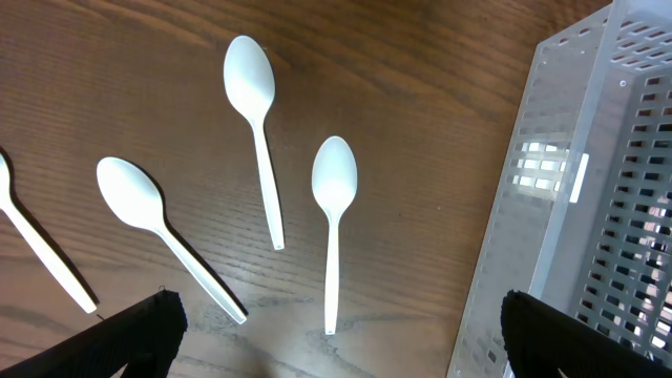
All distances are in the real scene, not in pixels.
The direct distance between pixel (150, 280) and pixel (167, 281) works out to 0.013 meters.
The distance from pixel (255, 64) to pixel (21, 286) is 0.250 meters.
As far as I can tell, pixel (167, 281) is 0.276 meters from the camera.
